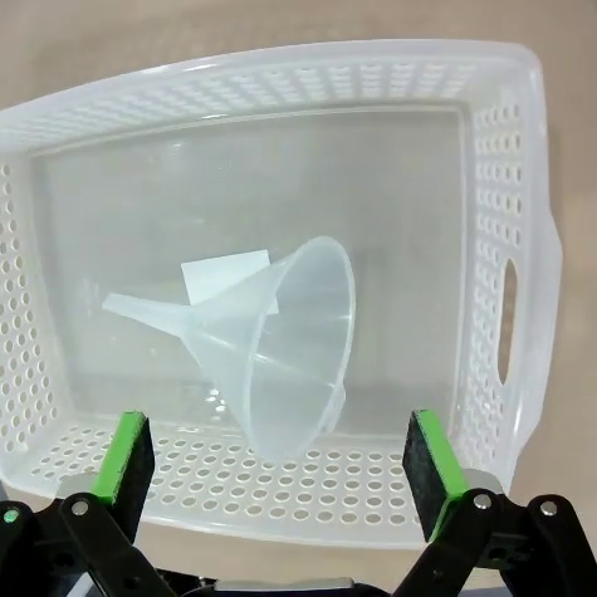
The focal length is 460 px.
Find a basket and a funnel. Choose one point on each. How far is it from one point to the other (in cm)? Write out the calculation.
Basket: pixel (400, 150), depth ~ 21.1 cm
Funnel: pixel (274, 358), depth ~ 24.8 cm
Gap in the image plane ~ 12.3 cm
Depth gap = 24.8 - 21.1 = 3.7 cm
Distance = sqrt(gap in the image plane**2 + depth gap**2) = sqrt(12.3**2 + 3.7**2) = 12.8 cm
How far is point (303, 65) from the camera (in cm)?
14.6
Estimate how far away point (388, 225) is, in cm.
22.4
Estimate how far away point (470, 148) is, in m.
0.20
